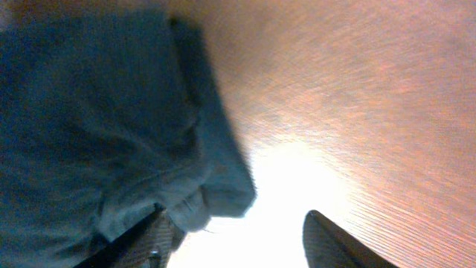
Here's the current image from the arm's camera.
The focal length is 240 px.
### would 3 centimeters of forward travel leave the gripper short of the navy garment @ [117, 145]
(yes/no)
Yes

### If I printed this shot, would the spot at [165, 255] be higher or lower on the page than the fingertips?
Lower

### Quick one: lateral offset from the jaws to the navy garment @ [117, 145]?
0.07 meters left

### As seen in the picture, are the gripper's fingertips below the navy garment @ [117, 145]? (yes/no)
Yes

